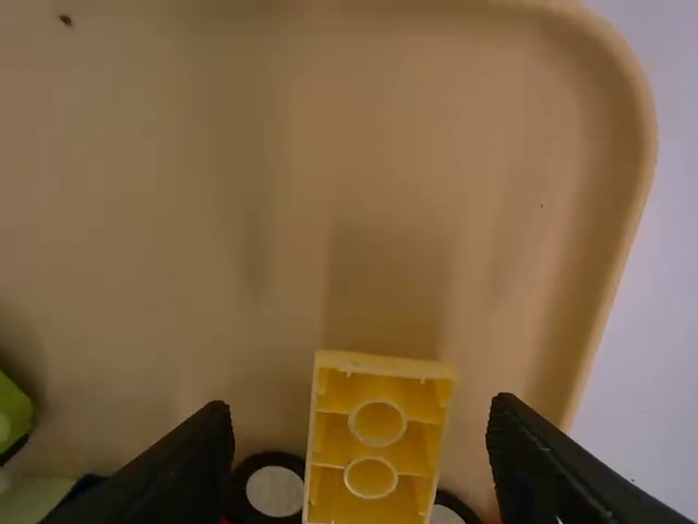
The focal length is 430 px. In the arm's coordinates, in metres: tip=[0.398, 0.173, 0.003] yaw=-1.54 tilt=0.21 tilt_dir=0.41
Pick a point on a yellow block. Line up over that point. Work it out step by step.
Yellow block: pixel (373, 449)
Going straight down, the gripper lands at: (361, 413)
Error right in the image ≈ 0.003 m
Error up in the image ≈ -0.010 m
Image right, in the arm's axes = (cos(yaw), sin(yaw)) = (cos(-1.54), sin(-1.54)) = (0.031, -1.000)
Image up, in the arm's axes = (-sin(yaw), cos(yaw)) = (1.000, 0.031)
Move = error right · image right + error up · image up = 0.003 · (0.031, -1.000) + (-0.010) · (1.000, 0.031) = (-0.010, -0.003) m
Goal = tip + move = (0.398, 0.173) + (-0.010, -0.003) = (0.388, 0.170) m
Distance to move = √((-0.010)² + (-0.003)²) = 0.010 m
Already lined up (within 0.02 m)? 0.010 < 0.02, so yes
